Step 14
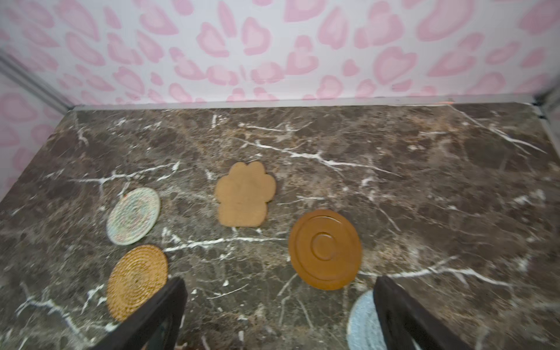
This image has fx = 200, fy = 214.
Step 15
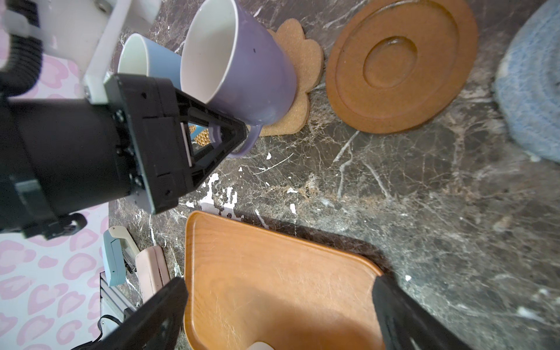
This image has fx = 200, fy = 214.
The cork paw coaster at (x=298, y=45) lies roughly twenty-two centimetres from the fingertips.
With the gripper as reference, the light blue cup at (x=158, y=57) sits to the left.
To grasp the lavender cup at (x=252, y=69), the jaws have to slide left.
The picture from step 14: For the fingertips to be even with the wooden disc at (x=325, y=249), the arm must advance sixteen centimetres.
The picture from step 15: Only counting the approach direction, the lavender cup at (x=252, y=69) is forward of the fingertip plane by eleven centimetres.
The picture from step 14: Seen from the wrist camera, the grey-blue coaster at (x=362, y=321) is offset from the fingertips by eleven centimetres right.
